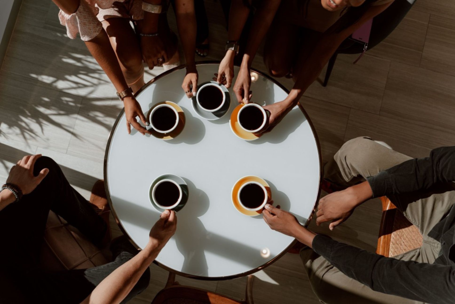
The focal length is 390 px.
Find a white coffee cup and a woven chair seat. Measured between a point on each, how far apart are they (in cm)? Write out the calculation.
White coffee cup: pixel (173, 205), depth ≈ 126.0 cm
Woven chair seat: pixel (396, 232), depth ≈ 148.7 cm
Gap across the image ≈ 83.9 cm
Depth gap = 148.7 − 126.0 = 22.7 cm
Total distance = √(gap across the image² + depth gap²) = √(83.9² + 22.7²) = 86.9 cm
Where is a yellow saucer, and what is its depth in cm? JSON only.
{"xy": [238, 187], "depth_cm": 129.7}
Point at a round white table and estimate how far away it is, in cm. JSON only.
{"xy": [213, 180], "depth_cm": 133.9}
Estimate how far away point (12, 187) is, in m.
1.310
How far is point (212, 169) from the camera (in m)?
1.344
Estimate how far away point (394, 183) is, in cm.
133.0
